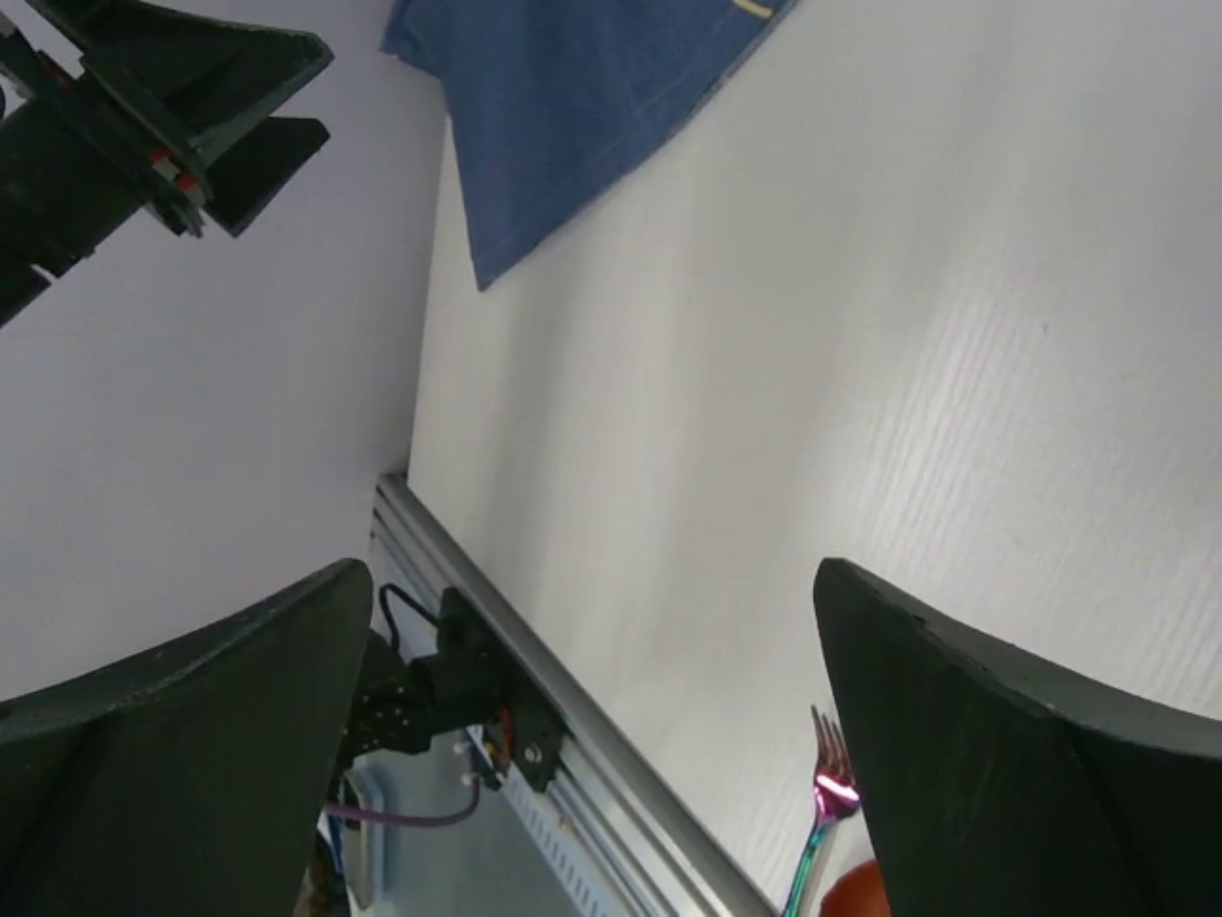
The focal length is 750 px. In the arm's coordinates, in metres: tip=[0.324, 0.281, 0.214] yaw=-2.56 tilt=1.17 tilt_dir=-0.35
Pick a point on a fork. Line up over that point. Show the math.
Fork: pixel (837, 801)
Going straight down, the gripper lands at: (1036, 512)
Error right in the picture ≈ -0.088 m
Error up in the picture ≈ -0.142 m
Picture right, in the arm's axes = (cos(yaw), sin(yaw)) = (cos(-2.56), sin(-2.56)) = (-0.836, -0.549)
Picture up, in the arm's axes = (-sin(yaw), cos(yaw)) = (0.549, -0.836)
Move = error right × picture right + error up × picture up = -0.088 × (-0.836, -0.549) + (-0.142) × (0.549, -0.836) = (-0.004, 0.167) m
Target = tip + move = (0.324, 0.281) + (-0.004, 0.167) = (0.320, 0.448) m
Distance to move = √((-0.004)² + 0.167²) = 0.167 m
Already lined up (within 0.02 m)? 0.167 ≥ 0.02, so no
